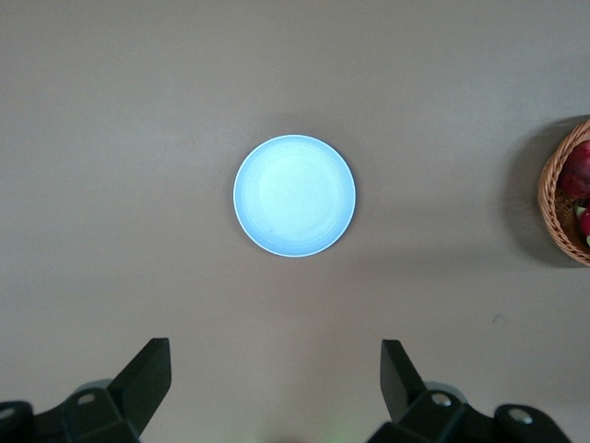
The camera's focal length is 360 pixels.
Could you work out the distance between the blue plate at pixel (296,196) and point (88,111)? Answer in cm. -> 37.6 cm
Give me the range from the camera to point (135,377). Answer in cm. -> 11.9 cm
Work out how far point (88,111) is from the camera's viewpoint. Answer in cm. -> 59.4 cm
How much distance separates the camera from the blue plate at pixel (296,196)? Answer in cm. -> 59.8 cm
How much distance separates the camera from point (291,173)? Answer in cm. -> 59.3 cm
